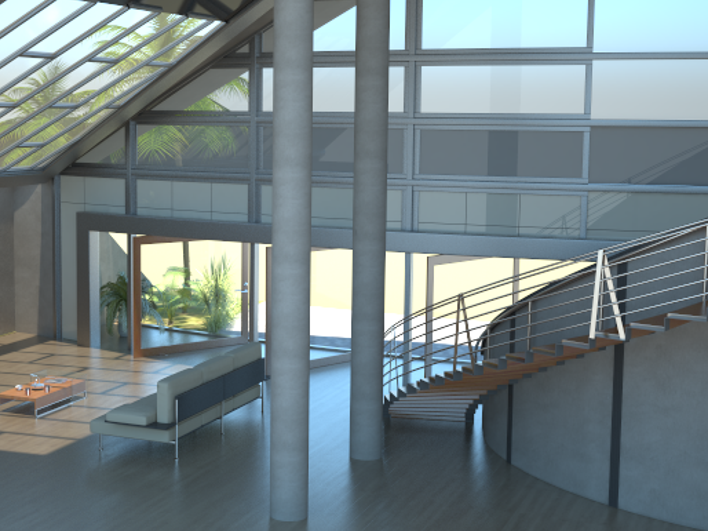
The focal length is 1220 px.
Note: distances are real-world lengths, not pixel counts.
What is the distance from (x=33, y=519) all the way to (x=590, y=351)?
5.74 meters

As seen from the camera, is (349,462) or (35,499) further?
(349,462)

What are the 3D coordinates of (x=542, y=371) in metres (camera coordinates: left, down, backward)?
(-1.99, 1.13, -13.23)

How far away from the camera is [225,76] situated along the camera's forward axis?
1881 cm

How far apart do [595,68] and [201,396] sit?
7.02 metres

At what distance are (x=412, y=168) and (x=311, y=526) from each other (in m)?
7.13

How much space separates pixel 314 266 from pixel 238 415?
3613 mm

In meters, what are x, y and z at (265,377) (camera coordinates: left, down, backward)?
(1.20, 1.50, -16.40)

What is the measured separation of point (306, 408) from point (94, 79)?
6.89 m

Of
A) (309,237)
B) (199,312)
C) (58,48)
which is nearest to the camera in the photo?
(309,237)

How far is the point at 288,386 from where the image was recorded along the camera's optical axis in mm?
11831

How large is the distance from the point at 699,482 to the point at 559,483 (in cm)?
167

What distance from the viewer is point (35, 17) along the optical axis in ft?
43.8

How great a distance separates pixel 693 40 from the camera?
54.2 ft

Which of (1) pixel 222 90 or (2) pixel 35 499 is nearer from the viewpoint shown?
(2) pixel 35 499

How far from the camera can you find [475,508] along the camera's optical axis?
41.3 ft

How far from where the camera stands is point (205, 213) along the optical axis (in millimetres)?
19215

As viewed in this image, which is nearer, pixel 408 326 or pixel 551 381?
pixel 551 381

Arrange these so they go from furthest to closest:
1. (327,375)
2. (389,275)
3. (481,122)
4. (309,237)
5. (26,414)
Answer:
(389,275)
(327,375)
(481,122)
(26,414)
(309,237)

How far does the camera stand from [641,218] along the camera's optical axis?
1694 centimetres

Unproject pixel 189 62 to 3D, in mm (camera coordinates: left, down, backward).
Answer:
(2427, -2987, -17840)

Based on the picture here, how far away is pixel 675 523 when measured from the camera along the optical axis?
1229 cm

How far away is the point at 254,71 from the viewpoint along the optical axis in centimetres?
1848
